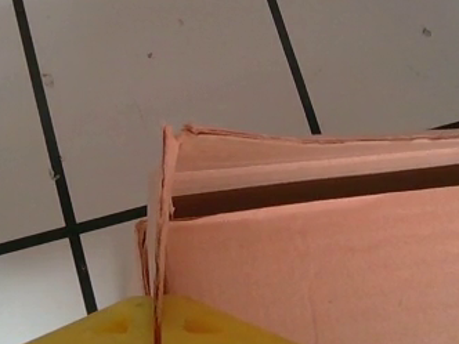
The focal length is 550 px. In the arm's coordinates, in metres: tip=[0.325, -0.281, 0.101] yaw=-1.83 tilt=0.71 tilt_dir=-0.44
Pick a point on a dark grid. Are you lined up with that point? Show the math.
Dark grid: at (72, 228)
Where the gripper would land if it went straight down: (110, 290)
Offset right in the image ≈ -0.014 m
Offset up in the image ≈ 0.021 m
Image right, in the arm's axes = (cos(yaw), sin(yaw)) = (cos(-1.83), sin(-1.83)) = (-0.256, -0.967)
Image up, in the arm's axes = (-sin(yaw), cos(yaw)) = (0.967, -0.256)
Move = offset right × image right + offset up × image up = -0.014 × (-0.256, -0.967) + 0.021 × (0.967, -0.256) = (0.024, 0.008) m
New position = tip + move = (0.325, -0.281) + (0.024, 0.008) = (0.349, -0.273) m
Distance to move = √(0.024² + 0.008²) = 0.025 m
Lined up (within 0.02 m)? 0.025 ≥ 0.02, so no
